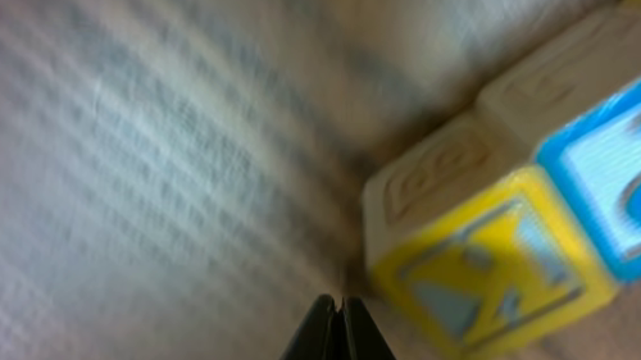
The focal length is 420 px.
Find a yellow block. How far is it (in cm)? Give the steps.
Location: (495, 276)
Endpoints: (419, 326), (577, 225)
Size in the image = √((577 − 419)² + (326 − 225)²) = 188 px
Real size ≈ 3.0 cm
Distance = focal length × real size / size in the image = 420 × 3.0 / 188 = 6.7 cm
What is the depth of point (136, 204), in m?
0.10
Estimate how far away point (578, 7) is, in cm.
7.7
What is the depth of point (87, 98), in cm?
8.8
